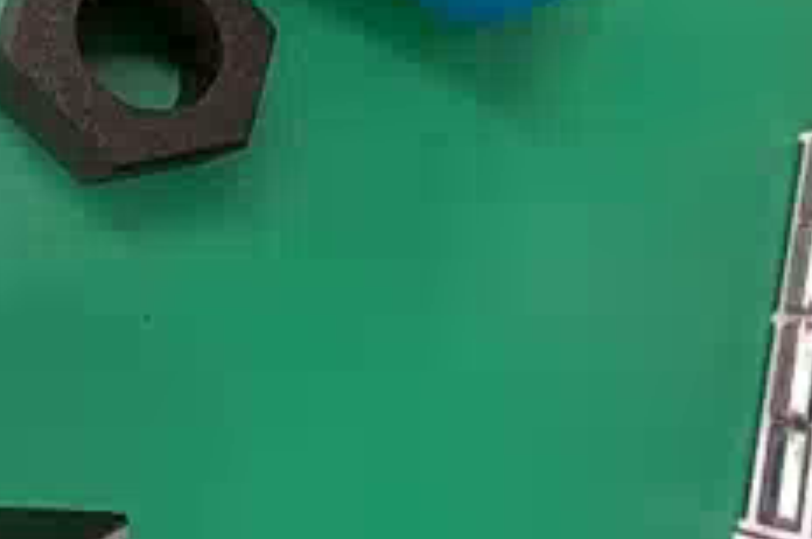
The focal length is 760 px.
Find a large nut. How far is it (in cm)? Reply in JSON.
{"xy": [110, 138], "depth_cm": 25.5}
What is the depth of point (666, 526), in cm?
51.4
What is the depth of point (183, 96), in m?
0.310
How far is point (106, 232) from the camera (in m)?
0.303
